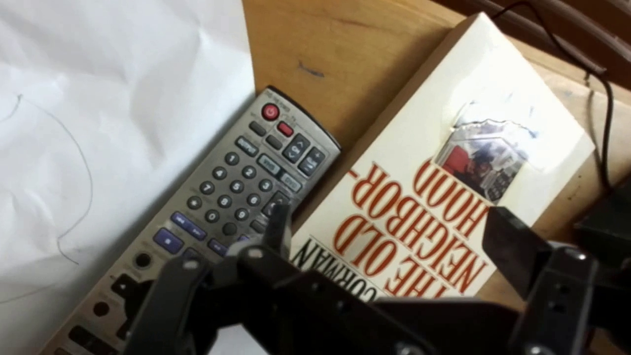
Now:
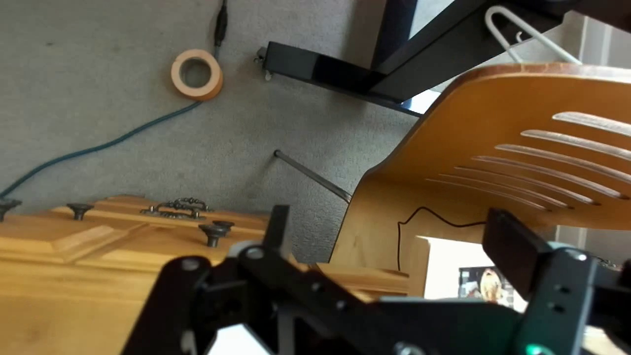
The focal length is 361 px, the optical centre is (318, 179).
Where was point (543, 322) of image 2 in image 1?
on the gripper
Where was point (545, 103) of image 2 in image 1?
out of view
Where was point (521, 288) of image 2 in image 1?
on the gripper
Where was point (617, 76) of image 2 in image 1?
out of view
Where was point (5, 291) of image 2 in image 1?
out of view
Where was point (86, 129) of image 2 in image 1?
out of view
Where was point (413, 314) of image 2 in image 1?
on the gripper
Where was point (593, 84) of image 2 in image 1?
out of view
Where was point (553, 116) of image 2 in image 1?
out of view
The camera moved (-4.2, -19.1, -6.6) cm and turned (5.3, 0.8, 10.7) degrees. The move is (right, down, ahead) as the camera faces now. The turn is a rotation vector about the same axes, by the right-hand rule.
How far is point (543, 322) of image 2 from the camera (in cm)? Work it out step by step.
In image 1: it moves with the camera, so can't triangulate
Estimated depth: about 7.7 cm
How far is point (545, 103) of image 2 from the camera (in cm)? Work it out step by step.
In image 1: out of view, so can't triangulate
Estimated depth: about 29.1 cm
